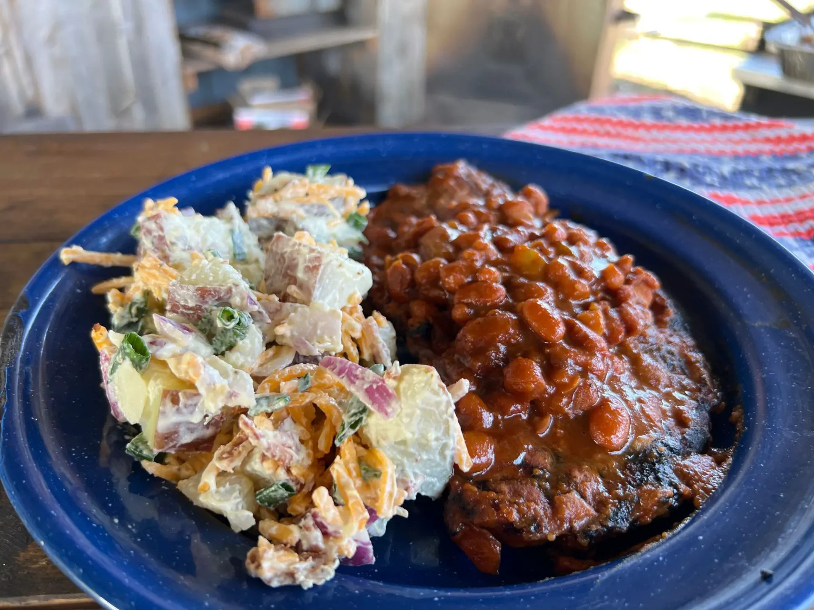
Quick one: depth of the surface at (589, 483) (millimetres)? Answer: 249
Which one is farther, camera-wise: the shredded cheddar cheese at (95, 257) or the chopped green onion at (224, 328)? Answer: shredded cheddar cheese
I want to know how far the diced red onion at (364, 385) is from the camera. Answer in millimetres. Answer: 235
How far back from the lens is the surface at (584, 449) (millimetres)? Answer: 254
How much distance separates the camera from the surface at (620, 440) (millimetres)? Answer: 253
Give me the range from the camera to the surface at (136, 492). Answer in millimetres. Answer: 237
